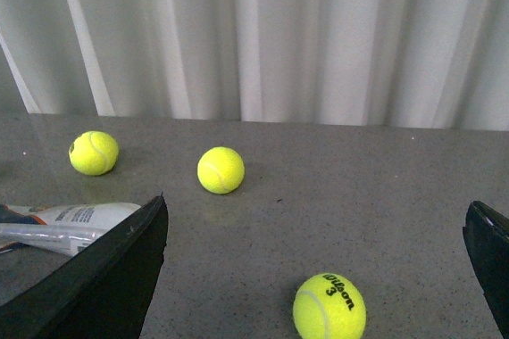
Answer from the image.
Which ways, and how much each, should the gripper shift so its fingertips land on the tennis ball at pixel <329, 311> in mm? right by 34, down by 222, forward by 111
